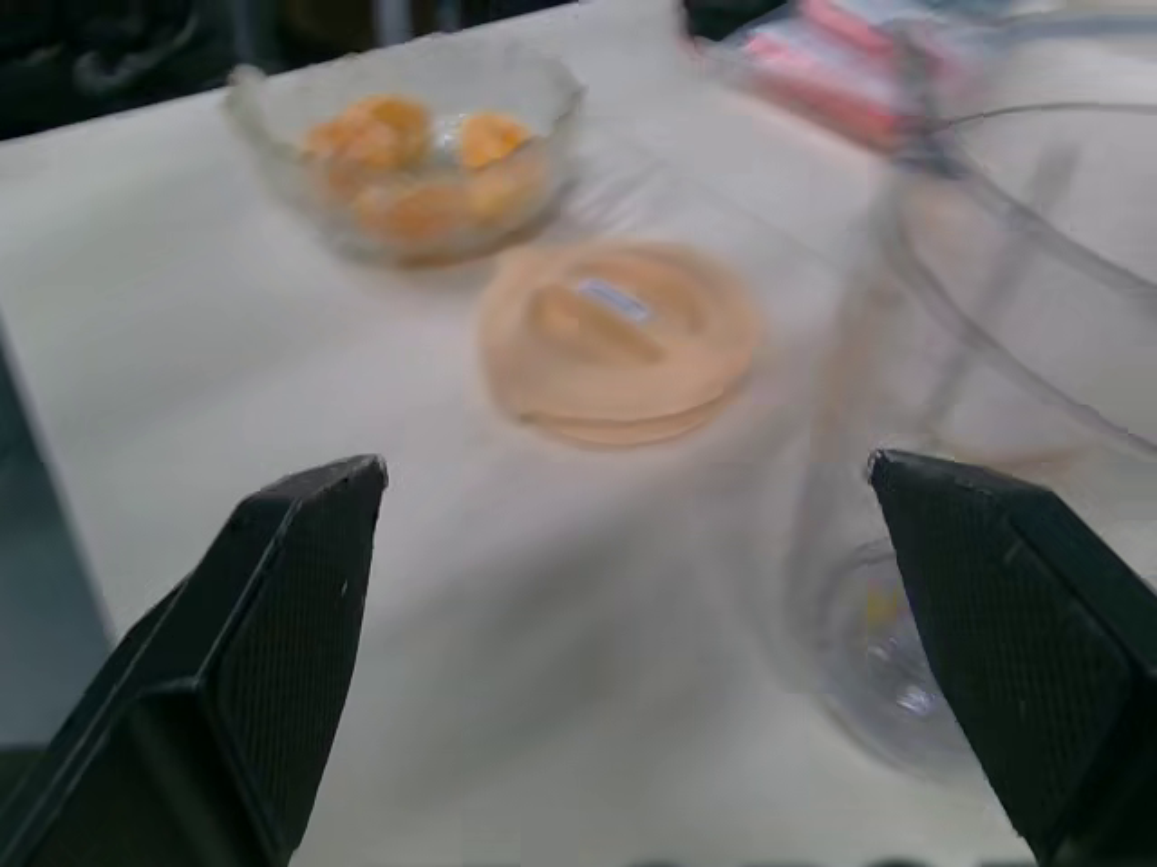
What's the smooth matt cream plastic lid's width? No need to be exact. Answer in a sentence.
Measured across, the smooth matt cream plastic lid comes to 0.13 meters.
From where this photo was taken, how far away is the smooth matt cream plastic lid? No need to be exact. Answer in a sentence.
The smooth matt cream plastic lid appears at a camera distance of 0.33 meters.
